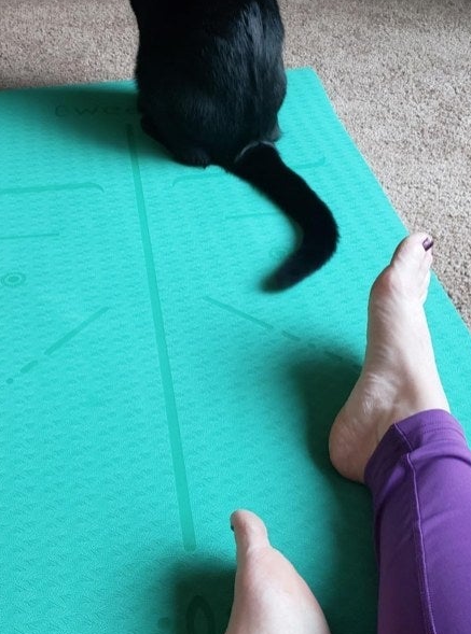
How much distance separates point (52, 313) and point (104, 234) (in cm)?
19

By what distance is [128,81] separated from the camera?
1.60 metres

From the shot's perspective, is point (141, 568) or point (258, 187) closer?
point (141, 568)

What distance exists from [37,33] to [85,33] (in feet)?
0.37

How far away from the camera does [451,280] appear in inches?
45.2

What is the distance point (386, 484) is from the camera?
0.77 metres

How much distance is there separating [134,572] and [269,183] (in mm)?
683

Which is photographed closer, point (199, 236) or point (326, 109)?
point (199, 236)

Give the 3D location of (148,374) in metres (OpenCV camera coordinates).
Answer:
(-0.11, 0.07, 1.01)

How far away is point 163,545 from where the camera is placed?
2.72 feet

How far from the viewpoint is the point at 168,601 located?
786 mm

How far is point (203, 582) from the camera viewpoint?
0.80 m

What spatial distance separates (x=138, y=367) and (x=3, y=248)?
340 millimetres

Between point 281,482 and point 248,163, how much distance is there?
0.61 meters

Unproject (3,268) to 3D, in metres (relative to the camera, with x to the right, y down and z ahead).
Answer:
(-0.35, -0.07, 1.16)

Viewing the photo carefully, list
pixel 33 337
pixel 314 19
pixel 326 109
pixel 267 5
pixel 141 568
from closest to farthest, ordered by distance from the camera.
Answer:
pixel 141 568
pixel 33 337
pixel 267 5
pixel 326 109
pixel 314 19

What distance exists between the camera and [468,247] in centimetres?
121

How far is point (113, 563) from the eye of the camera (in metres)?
0.82

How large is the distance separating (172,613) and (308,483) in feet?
0.70

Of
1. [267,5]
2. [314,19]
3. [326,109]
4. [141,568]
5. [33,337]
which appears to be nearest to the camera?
[141,568]

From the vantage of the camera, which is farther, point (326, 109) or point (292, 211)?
point (326, 109)

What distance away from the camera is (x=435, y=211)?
1279 mm

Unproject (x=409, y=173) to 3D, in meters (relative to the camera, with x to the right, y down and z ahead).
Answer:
(0.31, -0.25, 1.36)
